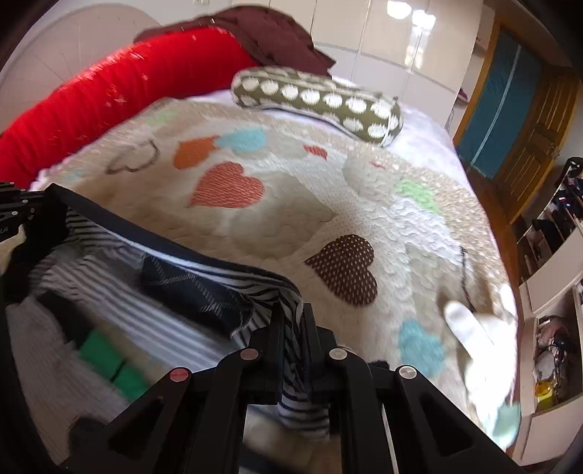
Is point (255, 384) less than 20 centimetres from the camera? Yes or no? Yes.
How far do you reckon point (446, 384) is from point (261, 288), in centimetres? 18.4 centimetres.
What is the distance between the camera and point (358, 70), in centimetres? 138.2 centimetres.
Point (249, 116) is how far from the camera, in centimetres? 43.7 centimetres.
depth check: point (233, 158) vs point (340, 147), which is farther Point (340, 147).
Based on this photo, what's the distance between point (358, 70) and point (255, 384), in centimetres? 198.2 centimetres.
I want to know how far point (261, 288) is from the camera. [centimetres] 11.9 centimetres.
